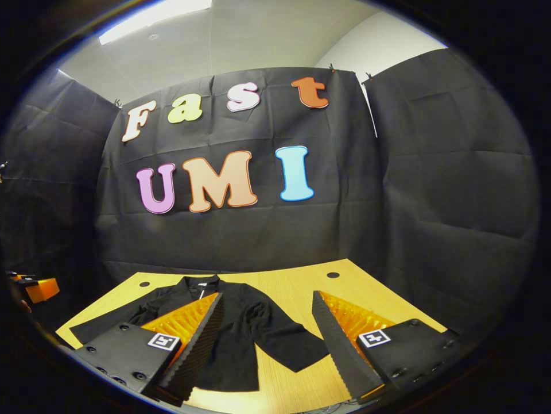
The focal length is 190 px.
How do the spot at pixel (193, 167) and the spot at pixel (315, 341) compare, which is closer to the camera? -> the spot at pixel (315, 341)
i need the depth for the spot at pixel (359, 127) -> 880 millimeters
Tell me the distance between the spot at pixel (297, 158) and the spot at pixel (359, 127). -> 417 millimeters
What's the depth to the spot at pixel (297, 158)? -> 899 millimeters
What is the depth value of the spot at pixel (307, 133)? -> 895 millimeters
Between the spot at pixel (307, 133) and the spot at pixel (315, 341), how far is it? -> 965 millimeters
